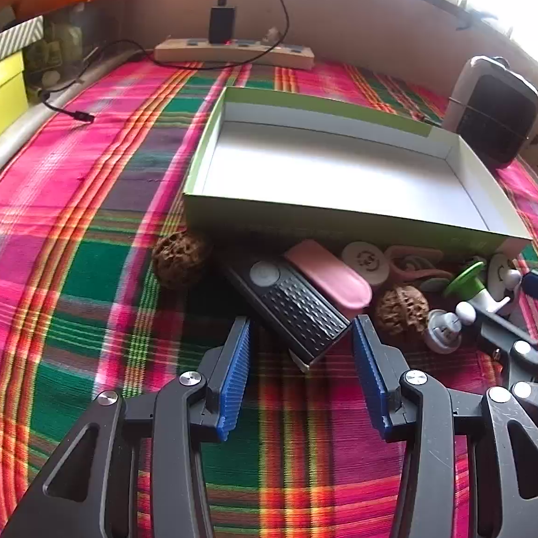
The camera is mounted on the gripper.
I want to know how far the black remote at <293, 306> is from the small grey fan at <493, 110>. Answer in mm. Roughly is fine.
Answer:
Looks like 328 mm.
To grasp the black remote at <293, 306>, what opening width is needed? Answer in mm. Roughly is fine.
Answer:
I'd put it at 25 mm.
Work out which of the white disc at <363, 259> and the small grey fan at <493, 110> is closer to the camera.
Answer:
Should be the white disc.
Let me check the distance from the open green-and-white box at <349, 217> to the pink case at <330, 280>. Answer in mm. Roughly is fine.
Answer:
Roughly 34 mm.
